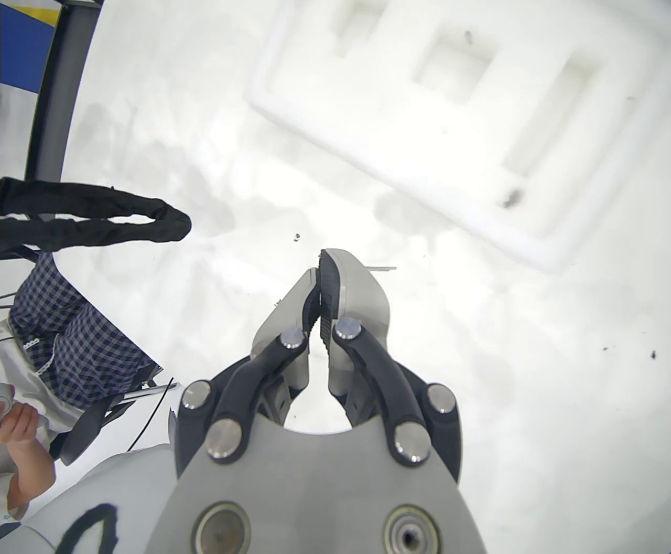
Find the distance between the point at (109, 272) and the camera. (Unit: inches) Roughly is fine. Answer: Close to 16 in.
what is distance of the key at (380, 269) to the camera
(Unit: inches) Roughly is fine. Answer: 10 in or so.
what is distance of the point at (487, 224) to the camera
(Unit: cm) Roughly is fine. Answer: It's roughly 20 cm from the lens.
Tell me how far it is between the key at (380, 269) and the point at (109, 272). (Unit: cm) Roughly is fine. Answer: Roughly 44 cm.
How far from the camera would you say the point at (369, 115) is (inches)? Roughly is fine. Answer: Somewhere near 9 in.
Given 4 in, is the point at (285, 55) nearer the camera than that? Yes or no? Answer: no
